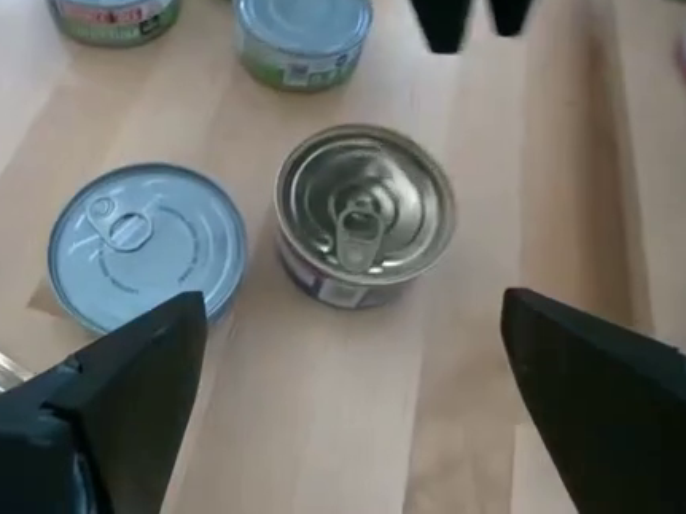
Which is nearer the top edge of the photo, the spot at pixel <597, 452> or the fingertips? the fingertips
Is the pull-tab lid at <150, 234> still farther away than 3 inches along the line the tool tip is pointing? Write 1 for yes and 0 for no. 1
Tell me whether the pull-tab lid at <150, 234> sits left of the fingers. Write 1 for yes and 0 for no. 1
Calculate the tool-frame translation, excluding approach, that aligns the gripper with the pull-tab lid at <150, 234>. left by 3.1 inches, down by 1.2 inches
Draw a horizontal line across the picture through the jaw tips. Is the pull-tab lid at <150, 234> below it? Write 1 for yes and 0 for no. 0
